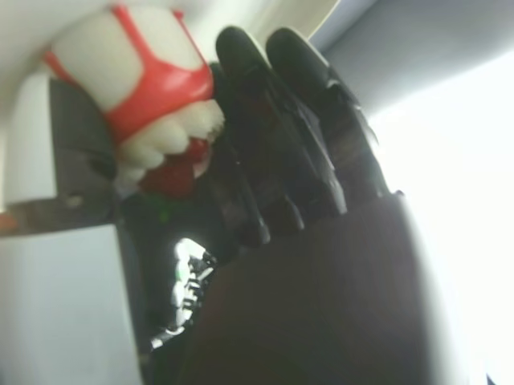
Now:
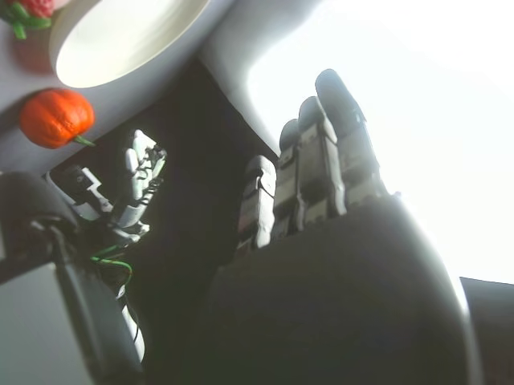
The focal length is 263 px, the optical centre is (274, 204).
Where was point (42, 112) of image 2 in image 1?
out of view
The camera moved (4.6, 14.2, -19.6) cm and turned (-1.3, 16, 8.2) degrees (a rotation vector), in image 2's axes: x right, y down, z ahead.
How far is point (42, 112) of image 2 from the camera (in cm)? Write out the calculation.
Match in image 1: out of view, so can't triangulate
Depth ≈ 29.4 cm
